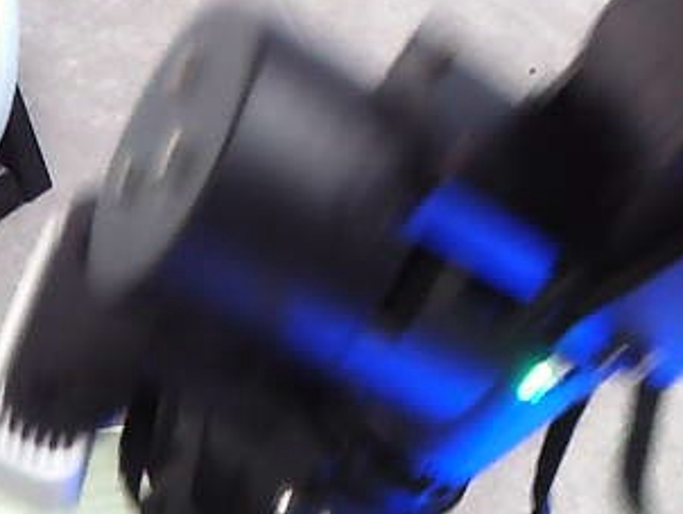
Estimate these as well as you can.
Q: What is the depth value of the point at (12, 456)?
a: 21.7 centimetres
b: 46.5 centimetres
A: a: 21.7 centimetres
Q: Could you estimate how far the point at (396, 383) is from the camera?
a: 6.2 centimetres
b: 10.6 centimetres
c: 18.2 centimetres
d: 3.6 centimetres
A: c: 18.2 centimetres
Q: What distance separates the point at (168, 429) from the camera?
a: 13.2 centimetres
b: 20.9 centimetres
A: b: 20.9 centimetres
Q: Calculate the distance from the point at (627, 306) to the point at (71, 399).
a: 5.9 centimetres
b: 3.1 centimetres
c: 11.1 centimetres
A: c: 11.1 centimetres
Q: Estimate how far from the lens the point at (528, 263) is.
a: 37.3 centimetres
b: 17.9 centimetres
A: b: 17.9 centimetres
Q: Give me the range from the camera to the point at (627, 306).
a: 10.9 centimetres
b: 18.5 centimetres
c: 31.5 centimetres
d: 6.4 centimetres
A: b: 18.5 centimetres
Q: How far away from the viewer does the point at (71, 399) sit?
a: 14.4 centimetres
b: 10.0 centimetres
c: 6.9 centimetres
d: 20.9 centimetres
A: d: 20.9 centimetres
